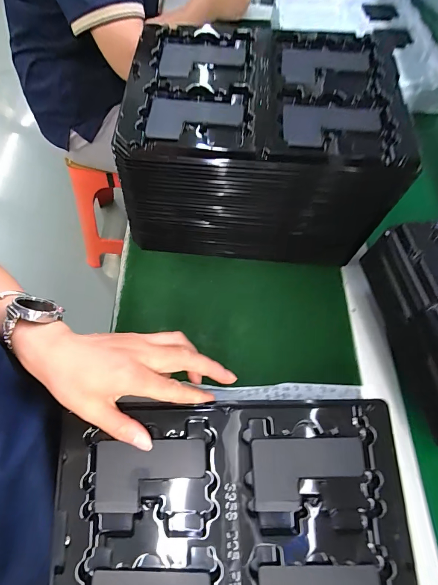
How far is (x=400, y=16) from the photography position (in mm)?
774

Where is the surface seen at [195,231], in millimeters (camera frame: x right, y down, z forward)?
(-34, -74, 417)

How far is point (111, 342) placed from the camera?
0.28 m

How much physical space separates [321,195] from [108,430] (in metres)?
0.31

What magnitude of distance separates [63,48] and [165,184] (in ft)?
1.87

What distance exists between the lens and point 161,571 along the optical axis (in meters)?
0.24

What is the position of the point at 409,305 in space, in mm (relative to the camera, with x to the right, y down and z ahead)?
(174, 16, 330)

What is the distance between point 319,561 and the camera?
26.2 centimetres

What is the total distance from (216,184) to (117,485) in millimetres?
307

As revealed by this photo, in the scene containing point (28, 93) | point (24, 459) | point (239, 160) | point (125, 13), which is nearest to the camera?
point (24, 459)

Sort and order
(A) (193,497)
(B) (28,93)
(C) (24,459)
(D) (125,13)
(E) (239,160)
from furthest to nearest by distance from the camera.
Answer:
1. (B) (28,93)
2. (D) (125,13)
3. (E) (239,160)
4. (A) (193,497)
5. (C) (24,459)

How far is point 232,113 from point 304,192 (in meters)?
0.11

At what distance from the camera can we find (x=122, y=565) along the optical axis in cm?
23.6

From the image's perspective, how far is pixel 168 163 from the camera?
12.97 inches

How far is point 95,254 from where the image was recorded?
121.1cm

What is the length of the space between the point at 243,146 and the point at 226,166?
22mm

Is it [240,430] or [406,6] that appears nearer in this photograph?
[240,430]

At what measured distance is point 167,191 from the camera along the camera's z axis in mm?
363

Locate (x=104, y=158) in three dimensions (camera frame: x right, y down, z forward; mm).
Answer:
(-311, -342, 853)

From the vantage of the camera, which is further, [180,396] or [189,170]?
[189,170]

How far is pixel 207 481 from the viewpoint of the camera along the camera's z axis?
0.890ft

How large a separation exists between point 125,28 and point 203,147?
17.13 inches

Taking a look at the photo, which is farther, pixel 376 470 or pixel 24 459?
pixel 376 470
